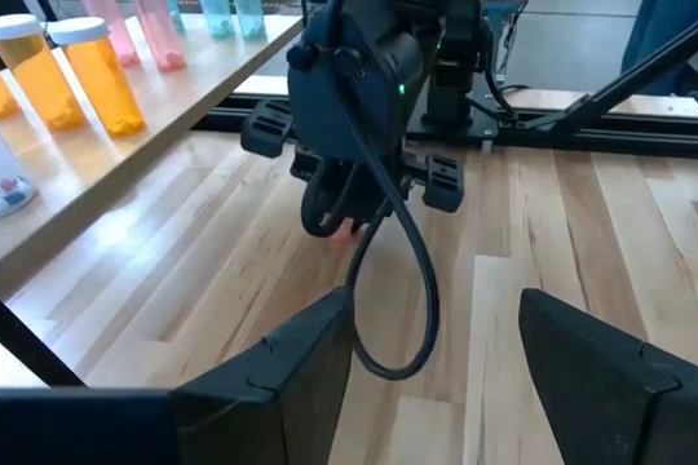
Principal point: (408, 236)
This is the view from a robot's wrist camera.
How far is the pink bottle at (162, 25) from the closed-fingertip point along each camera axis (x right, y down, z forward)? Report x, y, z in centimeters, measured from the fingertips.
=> (-19.6, -17.9, 20.4)
